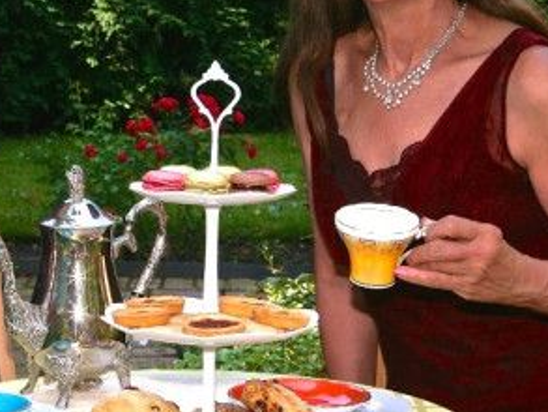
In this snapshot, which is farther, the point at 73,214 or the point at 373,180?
the point at 373,180

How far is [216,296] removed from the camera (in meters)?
2.63

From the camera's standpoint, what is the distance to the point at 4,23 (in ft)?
42.6

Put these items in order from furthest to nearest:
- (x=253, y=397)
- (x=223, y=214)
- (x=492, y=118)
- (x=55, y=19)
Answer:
(x=55, y=19)
(x=223, y=214)
(x=492, y=118)
(x=253, y=397)

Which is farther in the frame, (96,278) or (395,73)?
(395,73)

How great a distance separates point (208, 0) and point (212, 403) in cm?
1089

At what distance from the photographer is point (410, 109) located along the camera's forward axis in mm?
3515

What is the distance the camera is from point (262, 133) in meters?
14.2

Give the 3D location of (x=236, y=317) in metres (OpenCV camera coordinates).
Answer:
(-0.06, 0.17, 2.58)

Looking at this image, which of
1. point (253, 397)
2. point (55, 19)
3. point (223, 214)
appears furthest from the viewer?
point (55, 19)

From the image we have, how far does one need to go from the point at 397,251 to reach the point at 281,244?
719 centimetres

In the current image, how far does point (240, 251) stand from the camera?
31.8ft

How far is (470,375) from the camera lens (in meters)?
3.38

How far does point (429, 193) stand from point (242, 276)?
5633 mm

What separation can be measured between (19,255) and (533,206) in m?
6.43

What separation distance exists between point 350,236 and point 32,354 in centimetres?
62

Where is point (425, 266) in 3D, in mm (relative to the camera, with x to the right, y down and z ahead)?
(253, 102, 2852)

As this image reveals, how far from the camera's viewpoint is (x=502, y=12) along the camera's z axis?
11.7 ft

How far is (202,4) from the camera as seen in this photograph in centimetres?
1331

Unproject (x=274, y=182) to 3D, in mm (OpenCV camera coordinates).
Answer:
(0, -37, 2672)

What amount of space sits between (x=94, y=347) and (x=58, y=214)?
0.24 meters

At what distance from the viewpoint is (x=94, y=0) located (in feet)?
42.6

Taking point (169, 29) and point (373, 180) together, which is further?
point (169, 29)
